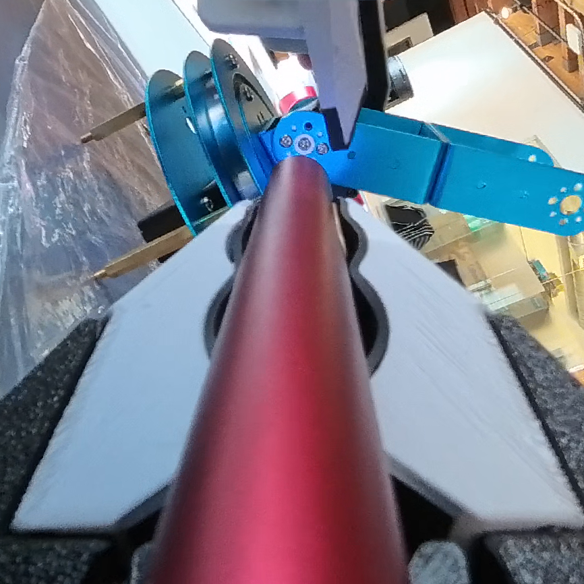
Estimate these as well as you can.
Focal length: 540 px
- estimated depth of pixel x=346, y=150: 7.9 in
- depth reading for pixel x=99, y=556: 2.5 in
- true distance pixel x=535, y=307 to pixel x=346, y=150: 202.7 in
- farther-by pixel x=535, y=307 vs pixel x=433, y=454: 188.6 in
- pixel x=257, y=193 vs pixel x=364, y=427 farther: pixel x=257, y=193
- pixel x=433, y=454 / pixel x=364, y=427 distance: 0.5 in
